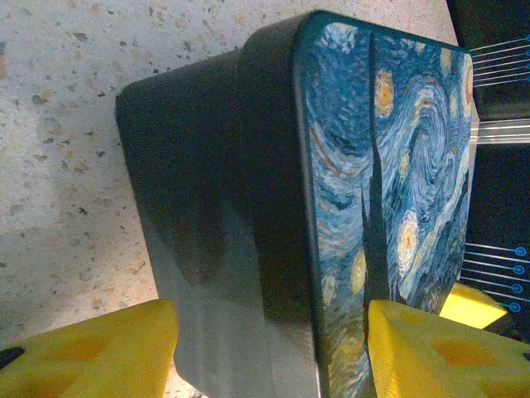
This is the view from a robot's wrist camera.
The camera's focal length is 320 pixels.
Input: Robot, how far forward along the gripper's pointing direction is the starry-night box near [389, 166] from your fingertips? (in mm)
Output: 21 mm
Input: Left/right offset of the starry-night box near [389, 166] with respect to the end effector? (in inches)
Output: right 1.4 in
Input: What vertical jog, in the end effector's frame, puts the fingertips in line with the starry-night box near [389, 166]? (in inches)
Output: up 1.5 in
